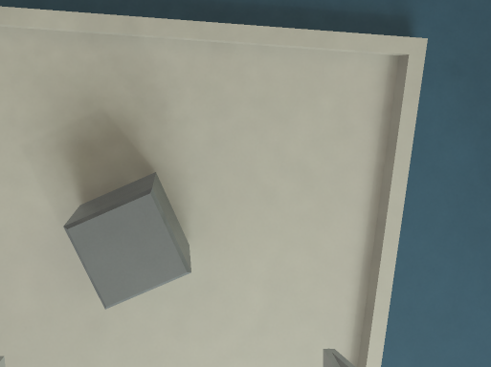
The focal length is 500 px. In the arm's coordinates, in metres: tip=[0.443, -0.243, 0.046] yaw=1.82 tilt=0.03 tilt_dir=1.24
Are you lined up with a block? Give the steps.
Block: pixel (129, 241)
Where the gripper would land: (168, 264)
Offset right in the picture ~ -0.014 m
Offset up in the picture ~ 0.024 m
Picture right, in the arm's axes = (cos(yaw), sin(yaw)) = (cos(1.82), sin(1.82)) = (-0.247, 0.969)
Picture up, in the arm's axes = (-sin(yaw), cos(yaw)) = (-0.969, -0.247)
Move = offset right * picture right + offset up * picture up = -0.014 * (-0.247, 0.969) + 0.024 * (-0.969, -0.247) = (-0.020, -0.019) m
Goal = tip + move = (0.443, -0.243) + (-0.020, -0.019) = (0.423, -0.262) m
Length of the move = sqrt((-0.020)**2 + (-0.019)**2) = 0.028 m
Lined up (within 0.02 m)? 0.028 >= 0.02, so no
